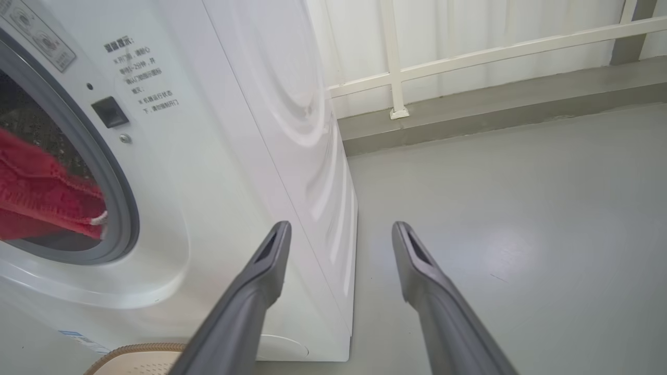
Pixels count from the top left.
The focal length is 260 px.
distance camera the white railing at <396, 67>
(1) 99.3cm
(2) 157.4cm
(1)
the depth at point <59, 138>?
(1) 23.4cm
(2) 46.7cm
(1)
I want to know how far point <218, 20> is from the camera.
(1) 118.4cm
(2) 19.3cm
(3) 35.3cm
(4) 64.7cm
(2)
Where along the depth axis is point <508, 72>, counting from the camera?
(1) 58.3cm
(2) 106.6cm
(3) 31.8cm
(2)
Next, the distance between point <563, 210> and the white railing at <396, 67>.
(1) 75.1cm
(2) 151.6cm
(1)
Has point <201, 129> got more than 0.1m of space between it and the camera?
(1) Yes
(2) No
(1)
